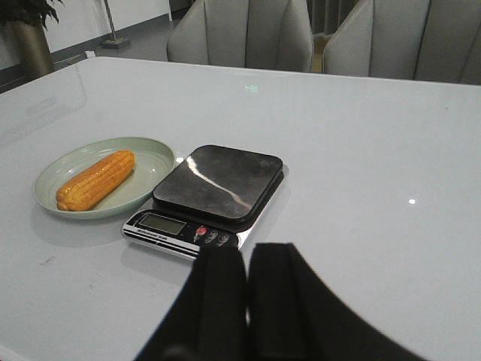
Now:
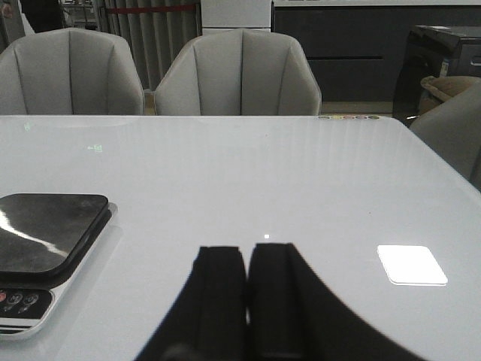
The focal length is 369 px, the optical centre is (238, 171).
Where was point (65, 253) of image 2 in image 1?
[249, 206]
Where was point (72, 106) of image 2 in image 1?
[245, 54]
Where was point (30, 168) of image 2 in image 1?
[215, 118]
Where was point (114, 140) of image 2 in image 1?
[284, 98]
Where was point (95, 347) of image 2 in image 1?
hidden
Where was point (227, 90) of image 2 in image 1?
[403, 48]
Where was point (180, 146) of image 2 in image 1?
[347, 112]
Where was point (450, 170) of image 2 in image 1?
out of view
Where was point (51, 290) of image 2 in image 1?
[238, 234]
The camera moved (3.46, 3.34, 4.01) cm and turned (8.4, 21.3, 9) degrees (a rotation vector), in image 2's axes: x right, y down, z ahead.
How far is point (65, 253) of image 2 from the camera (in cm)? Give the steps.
In image 1: (249, 206)
Lens distortion: small
With the camera's turn undone = (249, 206) rotated by (-8.4, -21.3, -9) degrees = (116, 275)
Disparity in x = 116 - 65 = 51 px
Pixels from centre = 116 - 238 = -122 px
Depth = (focal length × move right - pixels from centre × move ahead) / disparity = (369 × 3.46 - (-122) × 4.01) / 51 = (1276.74 - (-489.22)) / 51 = 1765.96 / 51 = 34.6 cm
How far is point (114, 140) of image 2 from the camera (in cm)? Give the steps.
In image 1: (284, 98)
Lens distortion: small
With the camera's turn undone = (284, 98) rotated by (-8.4, -21.3, -9) degrees = (137, 157)
Disparity in x = 137 - 114 = 23 px
Pixels from centre = 137 - 238 = -101 px
Depth = (focal length × move right - pixels from centre × move ahead) / disparity = (369 × 3.46 - (-101) × 4.01) / 23 = (1276.74 - (-405.01)) / 23 = 1681.75 / 23 = 73.1 cm
